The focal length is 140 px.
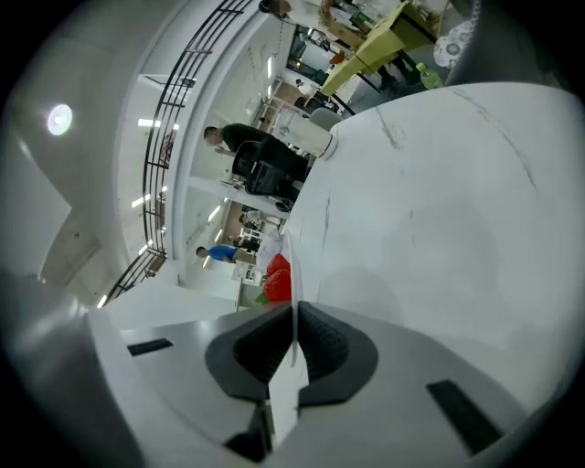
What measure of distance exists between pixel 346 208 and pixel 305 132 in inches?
9.75

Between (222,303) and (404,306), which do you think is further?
(222,303)

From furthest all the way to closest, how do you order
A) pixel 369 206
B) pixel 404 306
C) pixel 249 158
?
pixel 249 158 → pixel 369 206 → pixel 404 306

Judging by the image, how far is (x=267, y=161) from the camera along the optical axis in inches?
38.96

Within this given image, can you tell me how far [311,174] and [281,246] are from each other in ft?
0.966

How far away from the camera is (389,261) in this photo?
14.0cm

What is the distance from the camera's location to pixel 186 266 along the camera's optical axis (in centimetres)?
369.6

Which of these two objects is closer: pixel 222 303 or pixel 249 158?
pixel 249 158

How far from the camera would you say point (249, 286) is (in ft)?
5.314

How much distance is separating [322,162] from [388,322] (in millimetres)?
457

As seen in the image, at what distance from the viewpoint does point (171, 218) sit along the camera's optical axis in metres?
2.629

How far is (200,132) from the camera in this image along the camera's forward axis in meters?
1.989

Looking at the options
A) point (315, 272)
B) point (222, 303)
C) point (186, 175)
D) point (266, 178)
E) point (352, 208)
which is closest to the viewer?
point (352, 208)

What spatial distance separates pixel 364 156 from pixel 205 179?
3.157m

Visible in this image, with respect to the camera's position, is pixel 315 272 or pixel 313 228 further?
pixel 313 228

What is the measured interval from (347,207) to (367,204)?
4.8cm

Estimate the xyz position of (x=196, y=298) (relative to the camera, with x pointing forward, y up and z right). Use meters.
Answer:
(1.528, -0.867, -1.332)

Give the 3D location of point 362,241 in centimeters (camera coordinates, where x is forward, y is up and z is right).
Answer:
(18.9, -1.1, 9.7)

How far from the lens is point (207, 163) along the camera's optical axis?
2.938 metres

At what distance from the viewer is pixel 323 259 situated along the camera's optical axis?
0.266 meters

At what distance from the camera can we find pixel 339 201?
275 millimetres

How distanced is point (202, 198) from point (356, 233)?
451.8 cm

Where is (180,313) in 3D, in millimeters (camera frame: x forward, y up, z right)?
(1211, -931, -1359)
